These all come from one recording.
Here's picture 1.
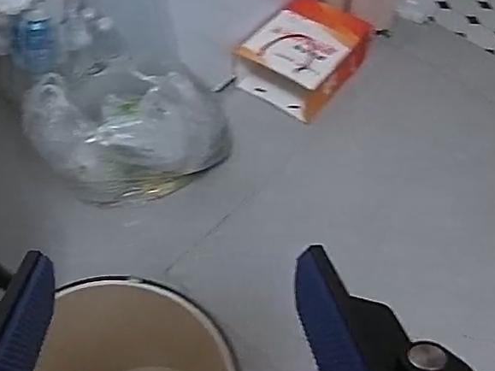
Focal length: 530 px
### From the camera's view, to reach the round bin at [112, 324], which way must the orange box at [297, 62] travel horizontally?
left

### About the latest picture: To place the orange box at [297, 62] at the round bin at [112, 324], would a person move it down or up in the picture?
down

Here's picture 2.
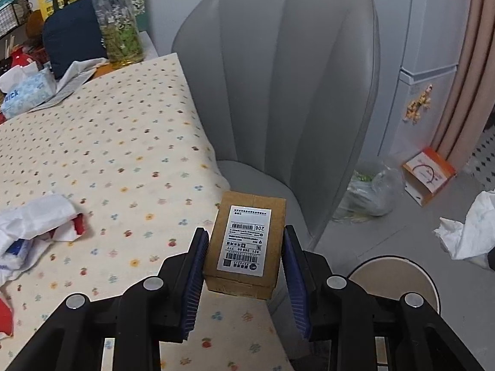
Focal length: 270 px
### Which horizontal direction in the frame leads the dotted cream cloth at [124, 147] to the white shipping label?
right

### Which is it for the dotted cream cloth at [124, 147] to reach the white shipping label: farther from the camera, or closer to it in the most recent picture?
closer

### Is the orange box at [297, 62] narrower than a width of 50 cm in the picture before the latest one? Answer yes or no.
yes

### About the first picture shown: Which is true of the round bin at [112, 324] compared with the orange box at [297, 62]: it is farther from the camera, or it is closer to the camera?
closer

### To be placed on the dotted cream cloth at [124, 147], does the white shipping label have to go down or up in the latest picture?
up

